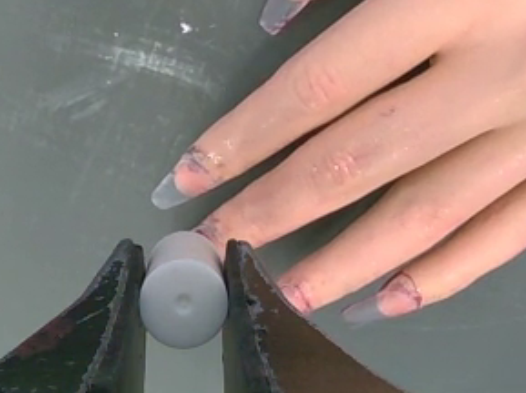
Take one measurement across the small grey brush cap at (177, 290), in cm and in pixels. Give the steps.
Actual size ≈ 1.4 cm
Opposite edges: (141, 290), (226, 290)
Size in pixels = 226 - 141 = 85 px
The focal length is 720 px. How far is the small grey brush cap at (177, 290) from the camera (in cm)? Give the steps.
Distance = focal length × actual size / size in pixels = 720 × 1.4 / 85 = 11.9 cm
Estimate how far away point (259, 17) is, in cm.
18.0
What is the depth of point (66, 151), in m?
0.19
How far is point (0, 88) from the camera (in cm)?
19.1
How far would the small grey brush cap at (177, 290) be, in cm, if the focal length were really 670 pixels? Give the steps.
Distance = focal length × actual size / size in pixels = 670 × 1.4 / 85 = 11.0 cm
